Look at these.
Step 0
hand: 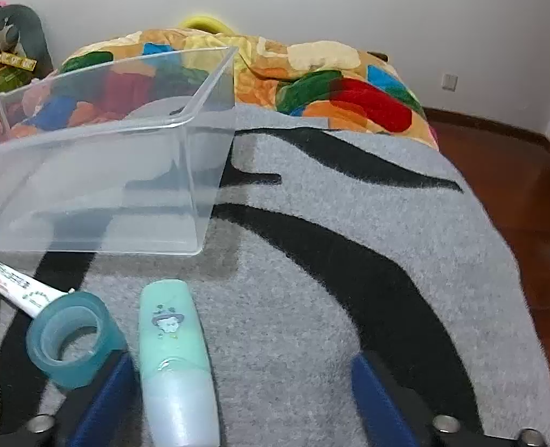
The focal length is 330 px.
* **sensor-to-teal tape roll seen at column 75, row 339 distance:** 4.7 inches.
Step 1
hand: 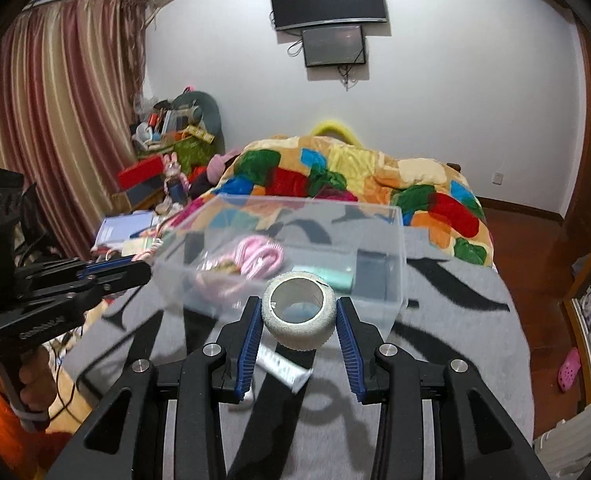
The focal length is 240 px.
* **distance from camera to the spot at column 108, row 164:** 52.7 inches.
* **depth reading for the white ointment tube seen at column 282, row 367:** 7.2 inches.
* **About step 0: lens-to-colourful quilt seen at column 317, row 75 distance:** 25.8 inches.
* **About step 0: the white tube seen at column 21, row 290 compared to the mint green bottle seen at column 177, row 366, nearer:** The mint green bottle.
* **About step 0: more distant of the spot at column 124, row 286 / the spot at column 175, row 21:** The spot at column 175, row 21.
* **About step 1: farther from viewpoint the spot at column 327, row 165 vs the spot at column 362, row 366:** The spot at column 327, row 165.
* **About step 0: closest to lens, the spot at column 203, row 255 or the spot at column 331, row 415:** The spot at column 331, row 415.
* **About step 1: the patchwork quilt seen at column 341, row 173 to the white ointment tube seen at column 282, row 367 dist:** 28.8 inches.
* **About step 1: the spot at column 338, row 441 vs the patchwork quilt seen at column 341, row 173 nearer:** The spot at column 338, row 441.
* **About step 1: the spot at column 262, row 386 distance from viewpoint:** 7.0 inches.
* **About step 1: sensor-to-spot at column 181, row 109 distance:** 61.5 inches.
